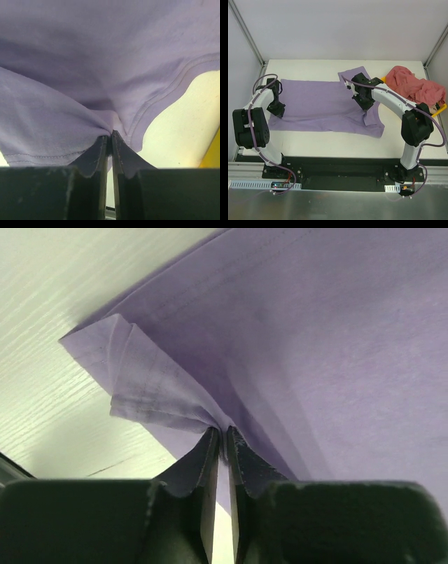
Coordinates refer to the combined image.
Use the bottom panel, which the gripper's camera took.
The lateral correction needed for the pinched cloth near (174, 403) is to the left.
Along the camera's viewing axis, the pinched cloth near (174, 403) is 6.5 inches out.
